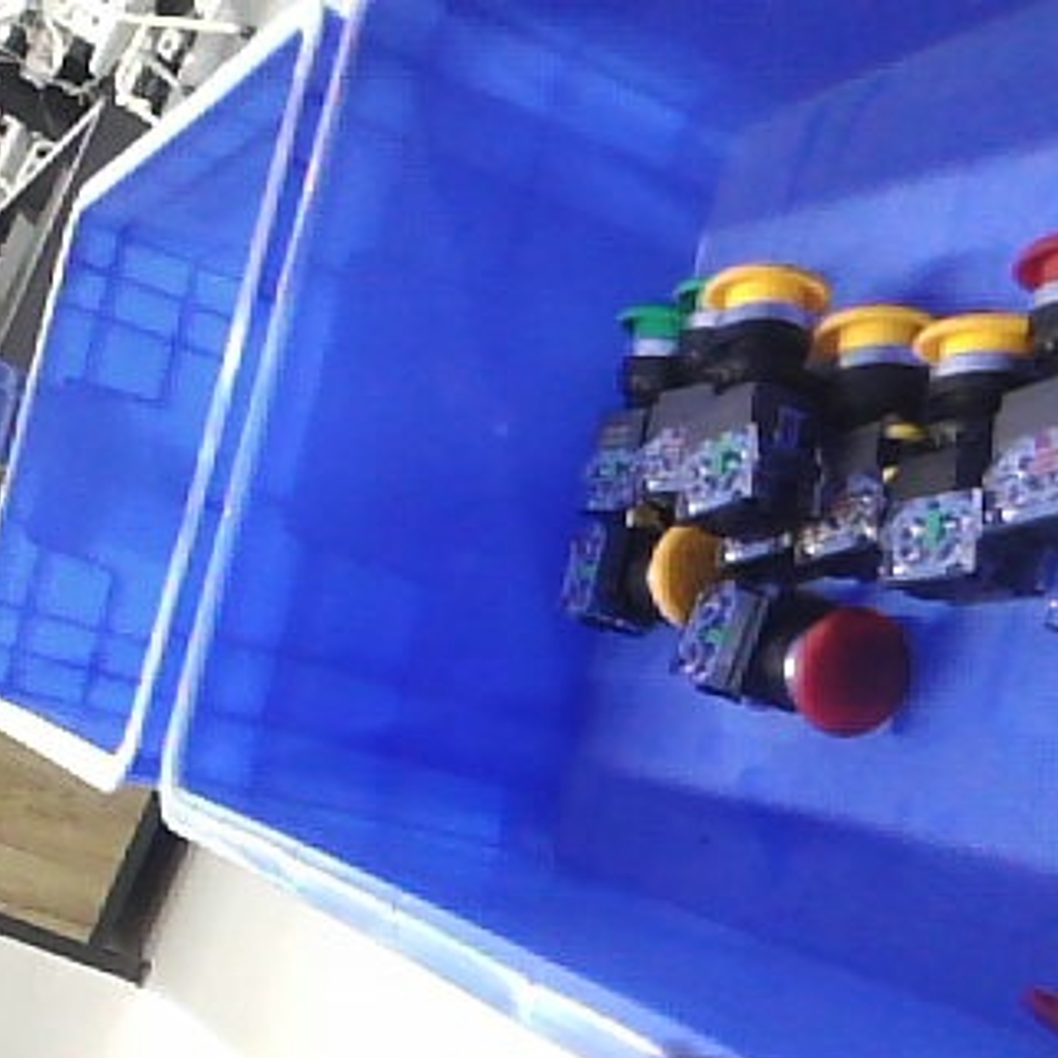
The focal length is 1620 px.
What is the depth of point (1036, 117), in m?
0.490
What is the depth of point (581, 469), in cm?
62.6
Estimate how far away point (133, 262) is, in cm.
100.5
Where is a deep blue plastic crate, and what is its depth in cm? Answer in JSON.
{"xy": [163, 298], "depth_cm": 101.5}
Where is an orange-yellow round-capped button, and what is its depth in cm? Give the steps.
Location: (749, 281)
Edges: (707, 285), (829, 289)
Apparent span = √((829 − 707)² + (289 − 285)²) = 122 px
Physical span ≈ 3.7 cm
Depth = focal length × physical span / apparent span = 1620 × 3.7 / 122 = 49.1 cm
